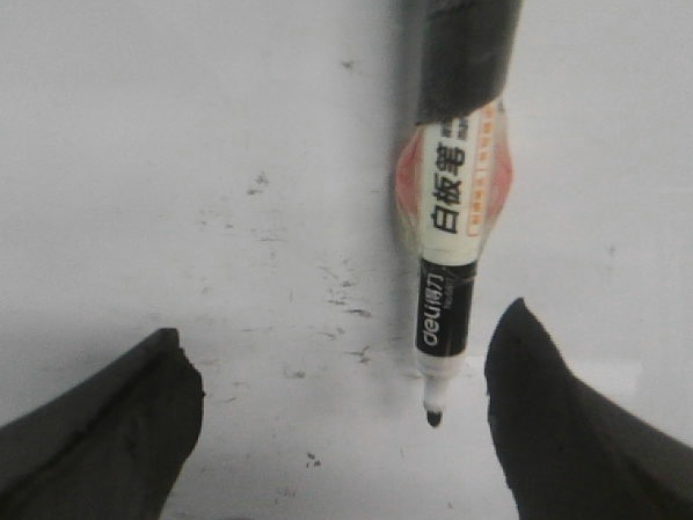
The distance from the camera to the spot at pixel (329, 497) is 8 in.
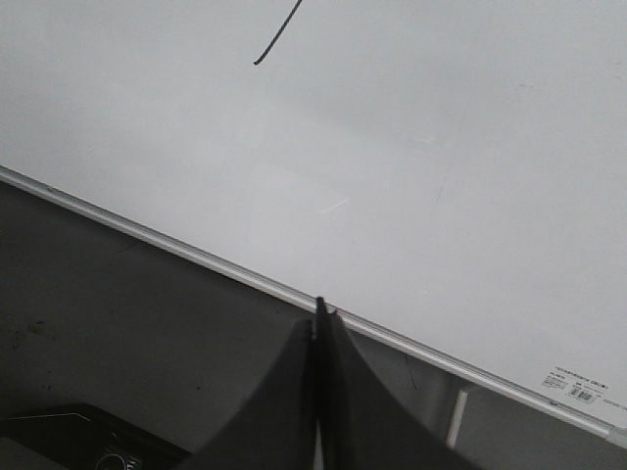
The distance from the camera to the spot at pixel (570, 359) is 16 in.
